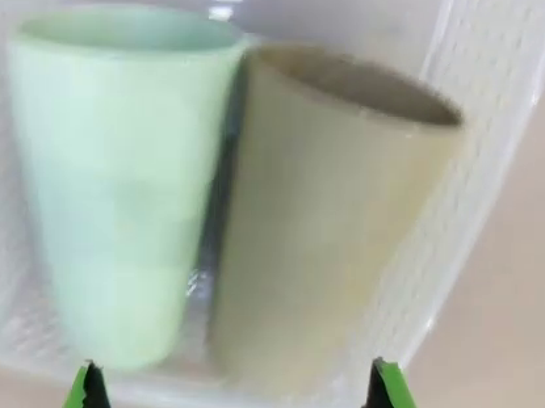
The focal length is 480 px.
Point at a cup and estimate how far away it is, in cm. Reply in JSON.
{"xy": [122, 87], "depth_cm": 13.0}
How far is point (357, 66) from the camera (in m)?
0.195
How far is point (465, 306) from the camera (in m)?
0.293
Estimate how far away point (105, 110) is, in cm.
13.5
